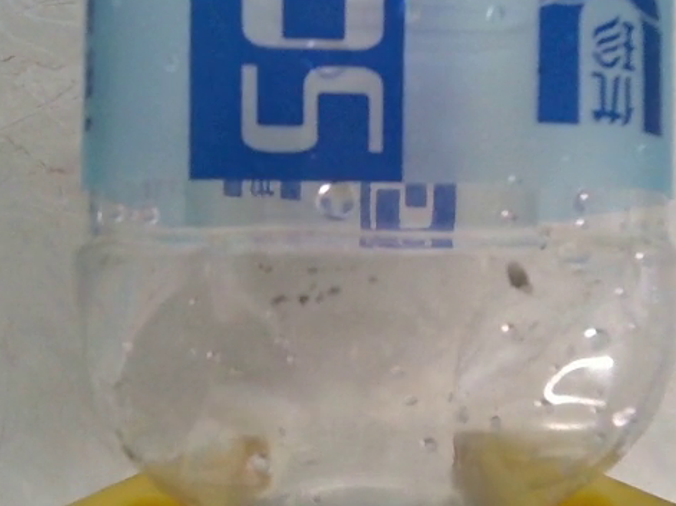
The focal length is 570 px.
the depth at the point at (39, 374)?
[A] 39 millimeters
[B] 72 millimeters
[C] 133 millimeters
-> [C]
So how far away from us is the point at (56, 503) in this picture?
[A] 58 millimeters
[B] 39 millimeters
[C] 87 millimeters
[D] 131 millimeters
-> [D]
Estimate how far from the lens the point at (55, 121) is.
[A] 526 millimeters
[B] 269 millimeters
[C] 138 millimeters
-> [C]
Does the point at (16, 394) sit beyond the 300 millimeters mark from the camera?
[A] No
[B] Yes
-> [A]
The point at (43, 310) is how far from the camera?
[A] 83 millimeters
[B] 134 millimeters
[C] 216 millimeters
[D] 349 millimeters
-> [B]
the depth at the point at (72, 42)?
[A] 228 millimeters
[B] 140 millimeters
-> [B]
